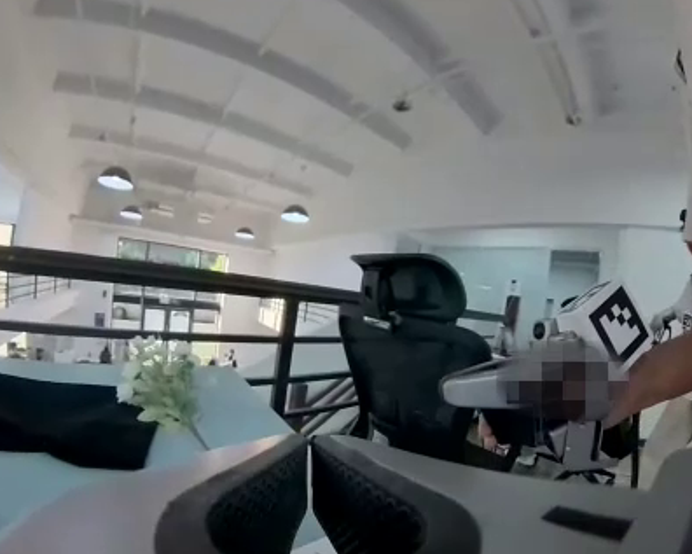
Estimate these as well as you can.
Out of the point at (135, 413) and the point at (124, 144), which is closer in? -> The point at (135, 413) is the nearer one.
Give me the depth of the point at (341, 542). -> Estimated at 7 cm.
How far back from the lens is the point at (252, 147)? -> Its depth is about 476 cm.
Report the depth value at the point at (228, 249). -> Somewhere near 625 cm.
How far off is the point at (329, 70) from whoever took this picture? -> Looks like 304 cm.
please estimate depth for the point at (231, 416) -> About 41 cm.
